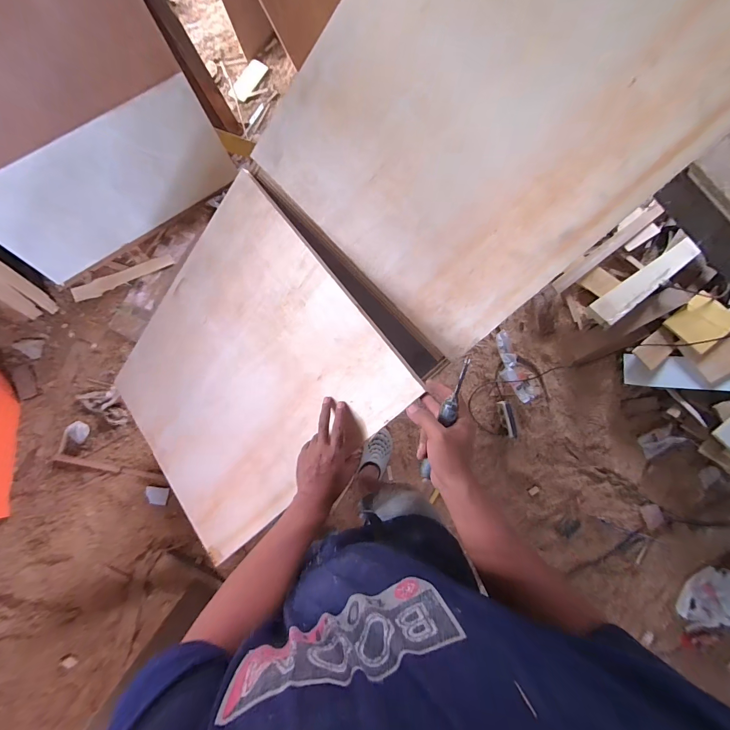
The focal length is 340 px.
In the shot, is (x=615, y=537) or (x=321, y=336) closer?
(x=321, y=336)

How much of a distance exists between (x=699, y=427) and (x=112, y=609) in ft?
8.720

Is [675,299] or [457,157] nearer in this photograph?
[457,157]

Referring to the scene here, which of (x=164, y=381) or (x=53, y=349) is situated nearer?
(x=164, y=381)

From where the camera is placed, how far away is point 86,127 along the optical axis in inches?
46.20

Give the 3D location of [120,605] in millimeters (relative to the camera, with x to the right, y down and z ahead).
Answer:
(-997, 983, 1379)

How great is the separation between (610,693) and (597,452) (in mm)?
1742

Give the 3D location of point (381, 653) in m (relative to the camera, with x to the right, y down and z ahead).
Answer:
(0.013, 0.238, 0.278)

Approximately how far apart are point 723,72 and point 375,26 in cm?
51.3

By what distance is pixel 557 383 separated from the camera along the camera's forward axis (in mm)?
1639

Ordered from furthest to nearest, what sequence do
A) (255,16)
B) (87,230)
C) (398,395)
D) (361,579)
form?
(255,16) → (87,230) → (398,395) → (361,579)

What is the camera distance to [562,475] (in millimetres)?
1618

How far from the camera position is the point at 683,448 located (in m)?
1.640

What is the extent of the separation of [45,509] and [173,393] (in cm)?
106.2

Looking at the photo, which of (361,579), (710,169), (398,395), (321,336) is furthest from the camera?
(710,169)

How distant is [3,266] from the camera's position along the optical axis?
1267mm

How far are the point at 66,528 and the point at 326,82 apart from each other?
1.769 m

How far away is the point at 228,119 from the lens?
1479 millimetres

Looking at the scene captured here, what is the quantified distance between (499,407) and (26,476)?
2012 millimetres

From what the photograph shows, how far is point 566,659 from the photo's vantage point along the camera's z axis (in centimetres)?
24.1

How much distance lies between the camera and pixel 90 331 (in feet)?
4.743

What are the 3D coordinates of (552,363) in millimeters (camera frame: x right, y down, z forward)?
(913, -6, 1645)

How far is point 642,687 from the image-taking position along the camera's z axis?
21.4cm
